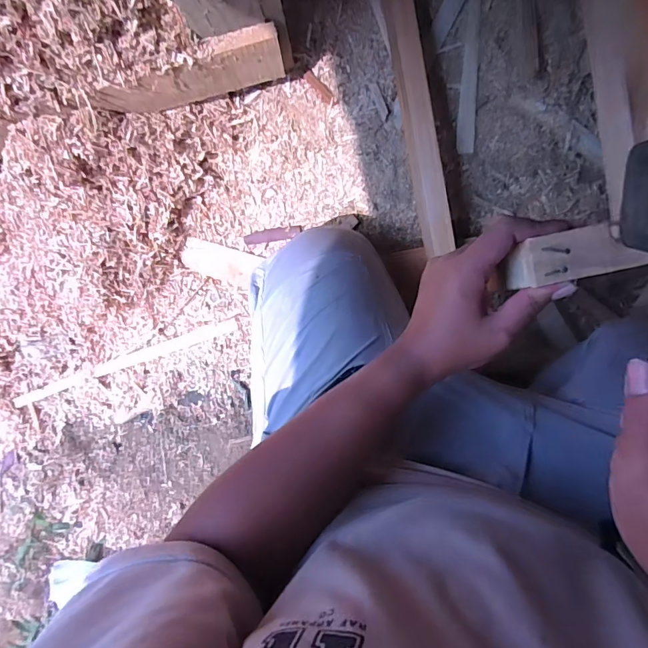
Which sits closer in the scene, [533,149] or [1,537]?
[533,149]

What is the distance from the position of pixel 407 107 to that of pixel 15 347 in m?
0.85

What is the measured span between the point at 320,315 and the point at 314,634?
1.122 ft

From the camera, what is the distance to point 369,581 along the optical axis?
259mm

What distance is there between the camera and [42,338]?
83.0cm

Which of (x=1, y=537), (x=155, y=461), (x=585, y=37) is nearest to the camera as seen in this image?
(x=585, y=37)

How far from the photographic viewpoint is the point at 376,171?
0.70 metres

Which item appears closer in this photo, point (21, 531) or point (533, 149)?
point (533, 149)

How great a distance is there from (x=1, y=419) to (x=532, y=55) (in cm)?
121.2

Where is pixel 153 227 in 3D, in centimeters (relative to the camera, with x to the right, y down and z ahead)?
(-27.4, -15.6, 71.3)

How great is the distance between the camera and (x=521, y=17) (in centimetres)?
64.3

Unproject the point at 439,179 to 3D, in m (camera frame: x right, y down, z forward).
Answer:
(0.164, -0.206, 0.629)

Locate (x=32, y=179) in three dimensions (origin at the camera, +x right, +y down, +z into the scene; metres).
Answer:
(-0.413, -0.205, 0.627)

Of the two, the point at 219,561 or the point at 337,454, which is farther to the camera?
the point at 337,454

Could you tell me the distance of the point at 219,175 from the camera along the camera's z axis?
0.72m

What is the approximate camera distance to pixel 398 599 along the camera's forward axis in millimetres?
245

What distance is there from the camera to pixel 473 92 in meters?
0.68

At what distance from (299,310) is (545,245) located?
27.6 cm

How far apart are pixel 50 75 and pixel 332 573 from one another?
0.59 m

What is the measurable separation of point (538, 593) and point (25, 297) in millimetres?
848

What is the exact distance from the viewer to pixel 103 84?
544mm

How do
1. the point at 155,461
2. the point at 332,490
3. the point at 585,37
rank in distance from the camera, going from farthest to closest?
the point at 155,461
the point at 585,37
the point at 332,490

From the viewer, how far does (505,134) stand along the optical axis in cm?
68.4
